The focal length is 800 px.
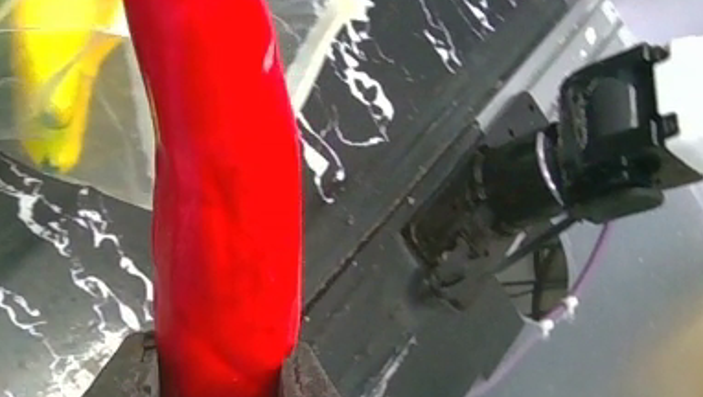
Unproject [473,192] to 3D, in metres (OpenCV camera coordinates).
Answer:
(0.082, -0.004, 0.570)

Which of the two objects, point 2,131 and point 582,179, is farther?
point 582,179

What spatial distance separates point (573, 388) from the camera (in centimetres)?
60.4

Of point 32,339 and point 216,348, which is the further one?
point 32,339

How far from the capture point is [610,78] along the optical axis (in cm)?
49.1

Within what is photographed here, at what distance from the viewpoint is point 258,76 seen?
109mm

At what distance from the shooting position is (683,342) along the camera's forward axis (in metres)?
0.725

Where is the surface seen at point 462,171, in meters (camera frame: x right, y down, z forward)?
(0.075, -0.018, 0.578)

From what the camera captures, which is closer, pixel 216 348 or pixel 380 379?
pixel 216 348

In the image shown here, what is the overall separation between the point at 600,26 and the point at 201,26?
72.9 centimetres

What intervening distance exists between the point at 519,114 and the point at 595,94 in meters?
0.155

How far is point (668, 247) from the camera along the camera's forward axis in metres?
0.754

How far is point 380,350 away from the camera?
1.598 feet

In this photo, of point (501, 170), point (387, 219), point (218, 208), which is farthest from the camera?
point (501, 170)

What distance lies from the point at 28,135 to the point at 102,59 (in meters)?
0.041

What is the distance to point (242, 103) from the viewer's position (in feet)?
0.357

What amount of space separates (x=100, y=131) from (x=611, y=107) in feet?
1.041

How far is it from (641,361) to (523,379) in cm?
15.5

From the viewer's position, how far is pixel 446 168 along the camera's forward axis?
57.8 centimetres

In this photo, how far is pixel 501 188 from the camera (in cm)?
55.8

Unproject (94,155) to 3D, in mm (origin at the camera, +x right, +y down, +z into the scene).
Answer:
(-93, -16, 281)

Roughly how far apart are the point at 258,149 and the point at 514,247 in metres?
0.496

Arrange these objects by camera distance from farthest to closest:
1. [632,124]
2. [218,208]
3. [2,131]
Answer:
1. [632,124]
2. [2,131]
3. [218,208]
